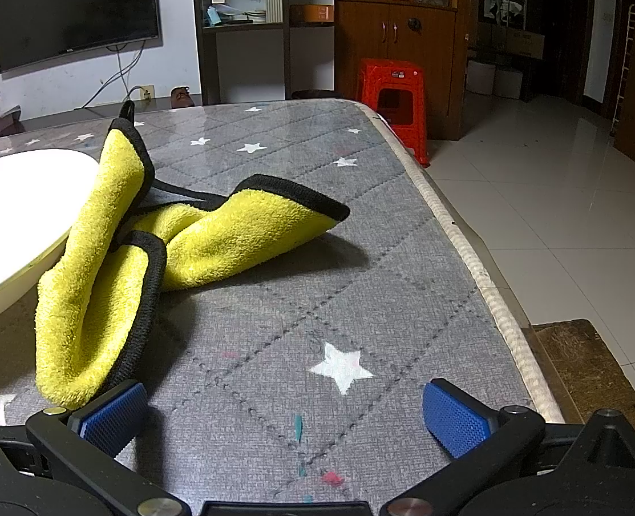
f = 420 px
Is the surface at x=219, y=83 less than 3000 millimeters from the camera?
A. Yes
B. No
A
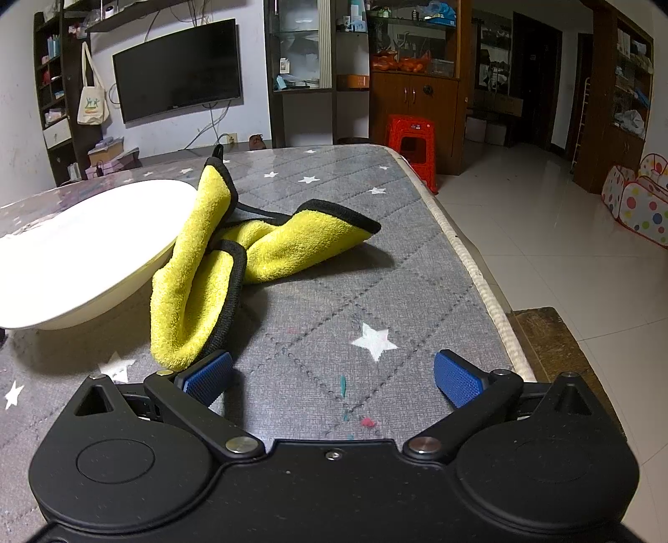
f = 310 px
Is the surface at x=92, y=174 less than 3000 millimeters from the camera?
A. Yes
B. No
A
